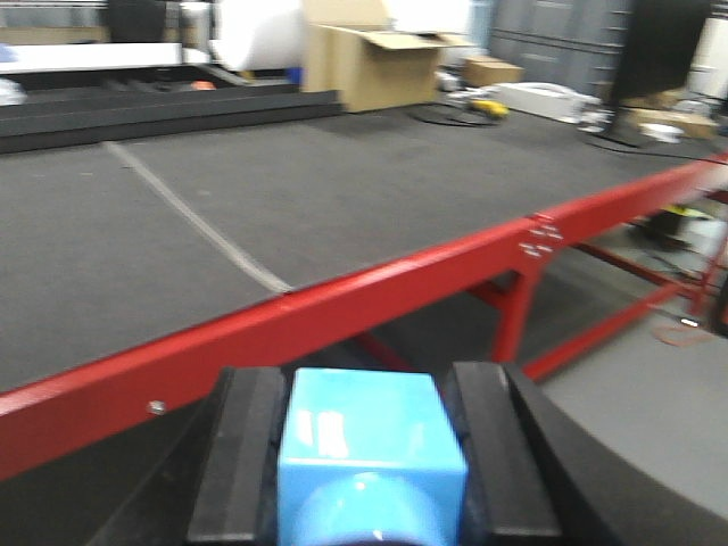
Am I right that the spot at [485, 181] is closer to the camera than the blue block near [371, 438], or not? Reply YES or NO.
NO

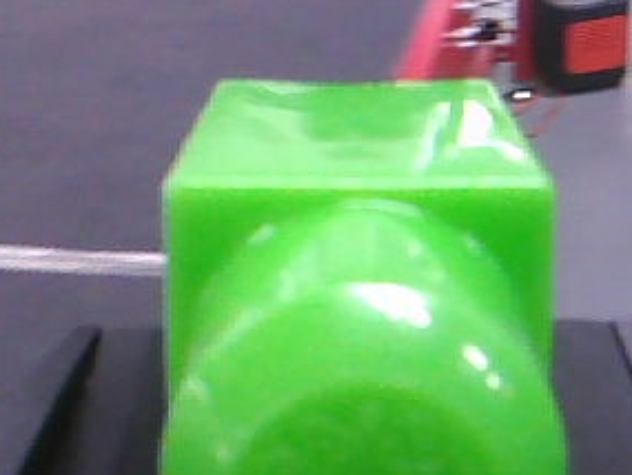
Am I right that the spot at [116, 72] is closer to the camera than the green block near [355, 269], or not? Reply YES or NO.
NO

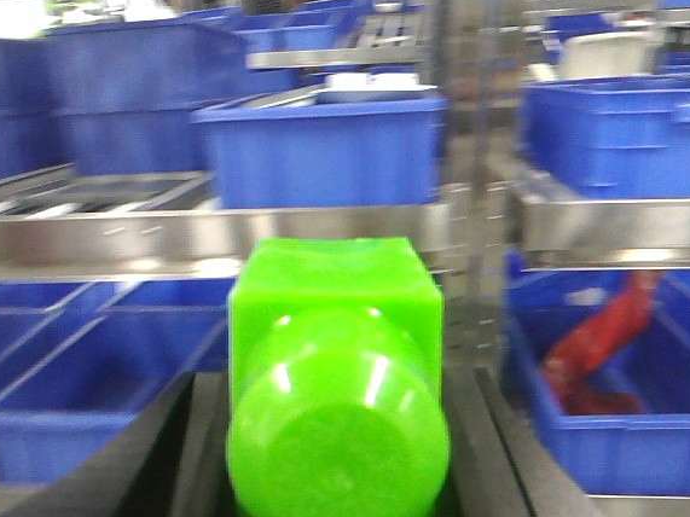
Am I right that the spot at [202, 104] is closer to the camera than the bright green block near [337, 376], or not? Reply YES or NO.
NO

